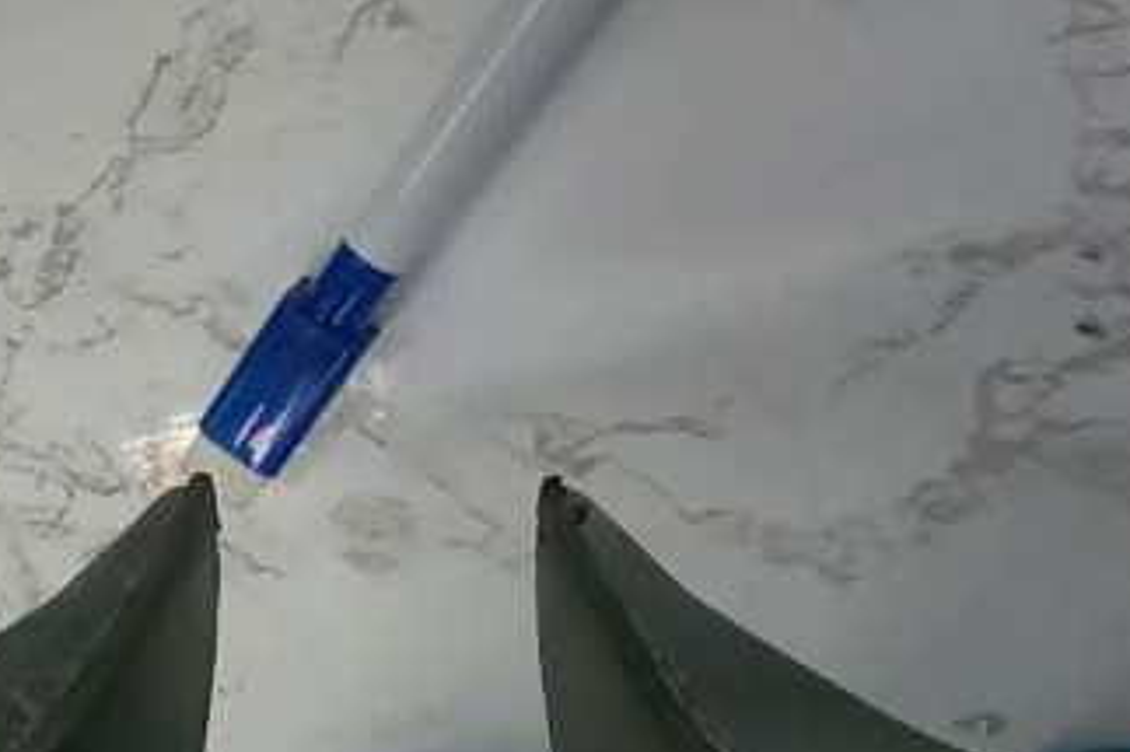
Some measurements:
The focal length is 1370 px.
**Suppose the blue cap at pixel column 288, row 379 and a cup placed at the exact middle of the image trade positions. Which way does the blue cap at pixel column 288, row 379 travel, left or right?**
Right.

**Reading the photo right to left like a line of Arabic text, do you come to the blue cap at pixel column 288, row 379 after or before the photo's centre?**
After.

